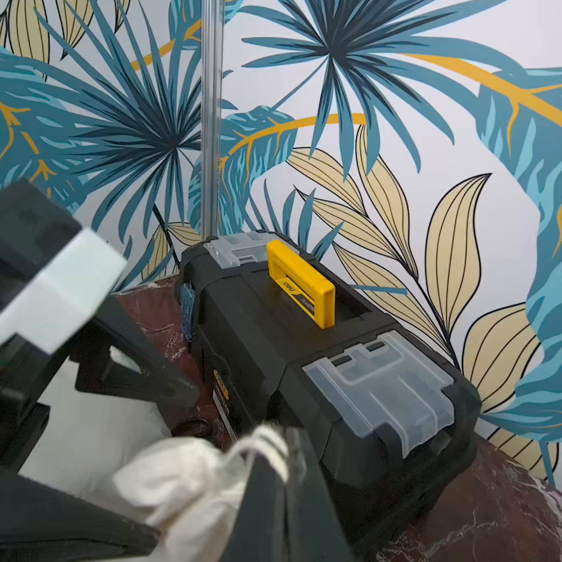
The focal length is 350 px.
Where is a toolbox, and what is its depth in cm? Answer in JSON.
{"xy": [350, 379], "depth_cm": 32.4}
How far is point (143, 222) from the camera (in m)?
0.783
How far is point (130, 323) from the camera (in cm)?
20.3
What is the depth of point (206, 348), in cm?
47.0
